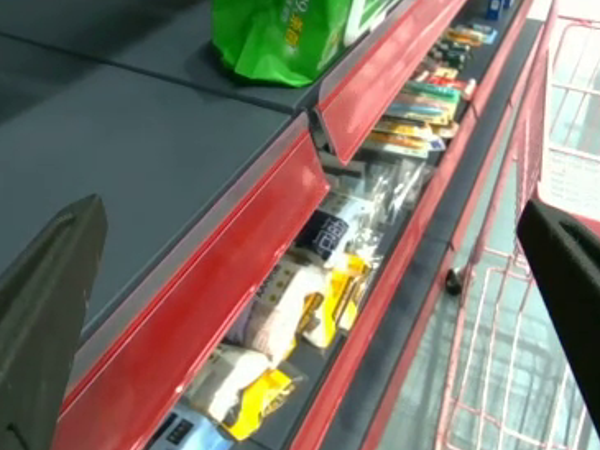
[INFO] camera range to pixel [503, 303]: 137.2 centimeters.
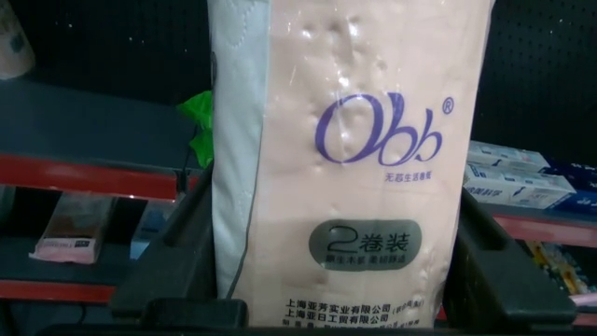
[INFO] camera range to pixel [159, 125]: 45.4 centimeters.
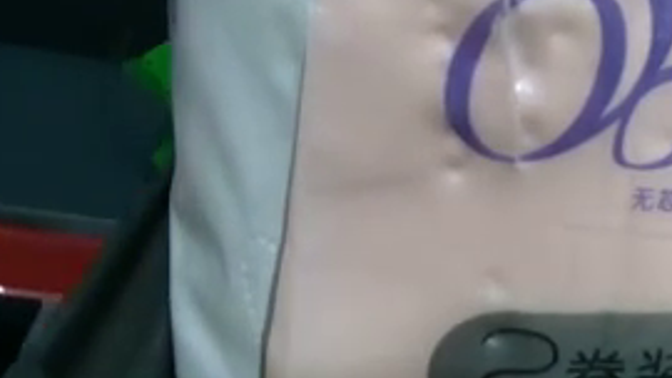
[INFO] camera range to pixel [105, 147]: 47.4 centimeters.
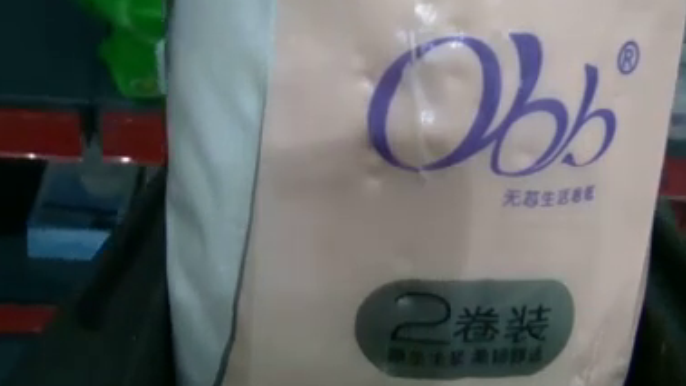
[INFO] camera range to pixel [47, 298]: 74.9 centimeters.
